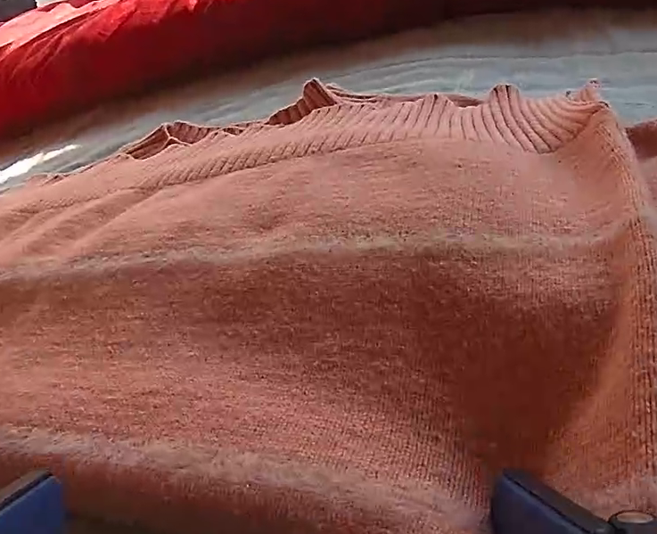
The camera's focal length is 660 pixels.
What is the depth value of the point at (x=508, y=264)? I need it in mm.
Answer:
191
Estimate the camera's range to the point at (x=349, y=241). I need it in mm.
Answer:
219
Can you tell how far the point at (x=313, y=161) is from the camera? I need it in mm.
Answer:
291
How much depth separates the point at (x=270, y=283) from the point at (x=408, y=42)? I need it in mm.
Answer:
342
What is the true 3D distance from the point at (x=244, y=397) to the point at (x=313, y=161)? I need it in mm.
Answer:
139
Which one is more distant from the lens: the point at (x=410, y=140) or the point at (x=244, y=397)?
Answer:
point at (x=410, y=140)
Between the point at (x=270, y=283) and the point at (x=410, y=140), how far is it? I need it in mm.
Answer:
109
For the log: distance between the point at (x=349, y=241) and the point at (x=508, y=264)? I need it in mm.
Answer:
54
